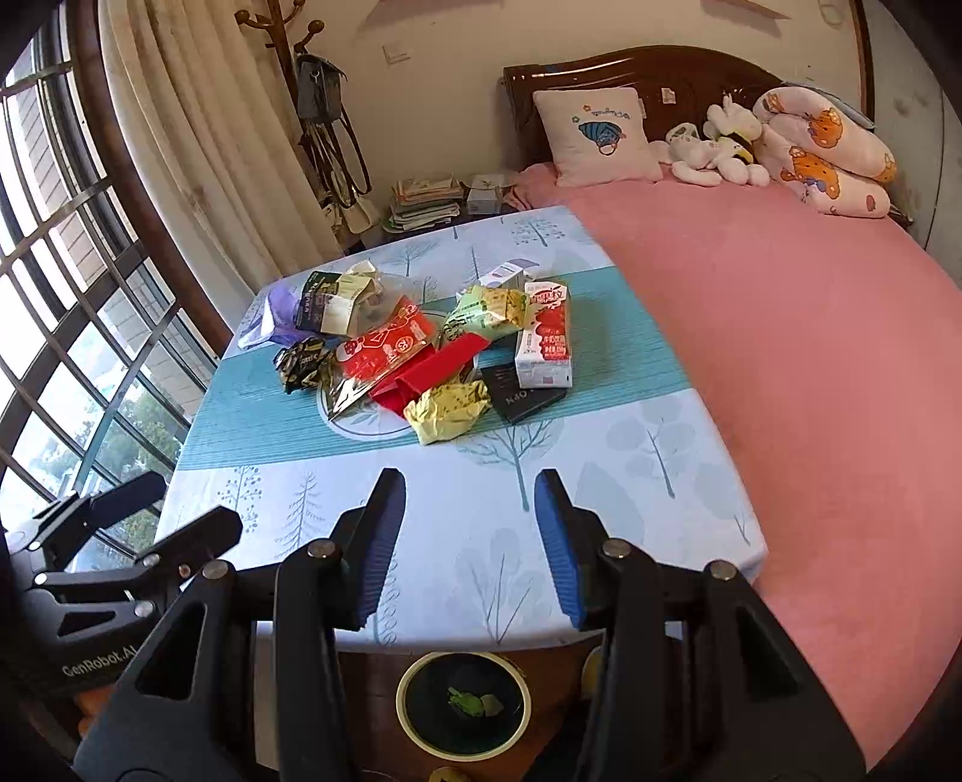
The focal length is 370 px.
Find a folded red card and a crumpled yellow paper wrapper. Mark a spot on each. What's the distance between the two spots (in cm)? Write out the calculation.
Folded red card: pixel (433, 369), depth ≈ 37.2 cm
Crumpled yellow paper wrapper: pixel (448, 411), depth ≈ 35.3 cm
Offset across the image ≈ 4.4 cm
Depth offset = 37.2 - 35.3 = 1.9 cm
Distance = sqrt(offset across the image^2 + depth offset^2) = sqrt(4.4^2 + 1.9^2) = 4.8 cm
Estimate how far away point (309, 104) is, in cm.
80.4
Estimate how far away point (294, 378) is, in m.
0.442
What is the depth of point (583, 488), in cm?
30.6
